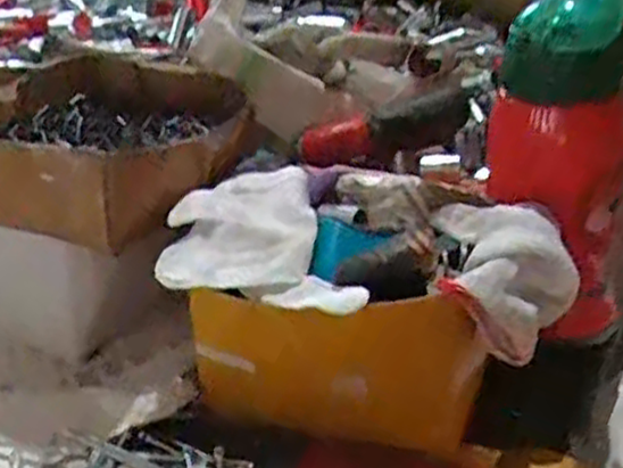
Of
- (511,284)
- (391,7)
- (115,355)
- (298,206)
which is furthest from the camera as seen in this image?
(391,7)

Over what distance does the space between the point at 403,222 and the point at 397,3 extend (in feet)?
1.96

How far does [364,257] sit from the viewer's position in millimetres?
437

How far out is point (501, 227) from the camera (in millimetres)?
446

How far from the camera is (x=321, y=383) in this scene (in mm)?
448

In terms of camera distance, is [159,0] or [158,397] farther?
[159,0]

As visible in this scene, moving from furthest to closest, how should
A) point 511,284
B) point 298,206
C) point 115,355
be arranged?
point 115,355, point 298,206, point 511,284

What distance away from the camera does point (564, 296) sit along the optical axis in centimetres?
44.8

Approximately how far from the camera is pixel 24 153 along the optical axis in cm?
47.6

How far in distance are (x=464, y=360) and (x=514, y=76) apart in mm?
200

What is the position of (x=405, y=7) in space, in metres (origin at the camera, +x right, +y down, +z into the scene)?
(0.114, -0.276, 1.026)

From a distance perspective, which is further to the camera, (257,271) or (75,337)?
(75,337)

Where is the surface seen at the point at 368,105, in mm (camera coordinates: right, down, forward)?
(46, -104, 679)

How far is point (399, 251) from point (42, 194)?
213mm

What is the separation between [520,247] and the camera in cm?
43.2

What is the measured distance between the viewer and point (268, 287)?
438 mm

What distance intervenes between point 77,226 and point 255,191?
10.7 cm

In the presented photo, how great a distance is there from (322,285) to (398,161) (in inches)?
10.95

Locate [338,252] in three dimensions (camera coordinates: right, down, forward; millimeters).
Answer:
(14, 10, 447)

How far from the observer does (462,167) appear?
67.3cm

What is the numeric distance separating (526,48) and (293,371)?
0.23 meters

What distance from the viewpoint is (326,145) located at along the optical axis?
704 millimetres

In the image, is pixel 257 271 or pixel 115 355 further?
pixel 115 355
